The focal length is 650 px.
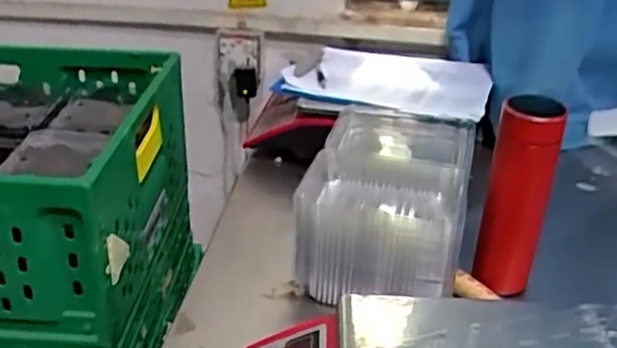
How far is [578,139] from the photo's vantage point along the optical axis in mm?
1122

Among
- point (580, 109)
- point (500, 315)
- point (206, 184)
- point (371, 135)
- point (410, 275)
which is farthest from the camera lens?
point (206, 184)

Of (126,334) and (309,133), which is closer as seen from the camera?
(126,334)

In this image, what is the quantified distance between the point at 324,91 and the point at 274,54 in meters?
0.224

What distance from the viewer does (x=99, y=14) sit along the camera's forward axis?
126.6 centimetres

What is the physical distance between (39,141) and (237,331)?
31.9 cm

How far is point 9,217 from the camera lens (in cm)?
59.7

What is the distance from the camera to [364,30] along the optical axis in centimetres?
119.8

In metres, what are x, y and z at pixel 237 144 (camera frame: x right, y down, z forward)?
(-0.140, -0.058, 1.269)

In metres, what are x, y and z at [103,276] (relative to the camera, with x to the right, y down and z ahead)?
(-0.201, 0.100, 0.635)

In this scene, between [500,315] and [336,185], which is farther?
[336,185]

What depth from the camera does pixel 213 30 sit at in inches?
45.59

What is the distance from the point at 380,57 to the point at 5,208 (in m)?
0.734

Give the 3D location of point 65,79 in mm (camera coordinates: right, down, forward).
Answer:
(-350, -136, 934)

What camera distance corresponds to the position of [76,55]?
0.940 m

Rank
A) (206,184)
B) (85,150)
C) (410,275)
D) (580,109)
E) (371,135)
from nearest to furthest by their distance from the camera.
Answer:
(410,275)
(85,150)
(371,135)
(580,109)
(206,184)

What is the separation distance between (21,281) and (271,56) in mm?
668

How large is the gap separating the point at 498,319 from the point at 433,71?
0.675 meters

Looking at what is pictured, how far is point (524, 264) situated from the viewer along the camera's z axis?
727mm

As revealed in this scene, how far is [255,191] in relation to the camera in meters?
0.976

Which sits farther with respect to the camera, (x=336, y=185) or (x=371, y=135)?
(x=371, y=135)

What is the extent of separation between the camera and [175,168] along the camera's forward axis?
90.3cm

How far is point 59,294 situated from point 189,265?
39.2cm
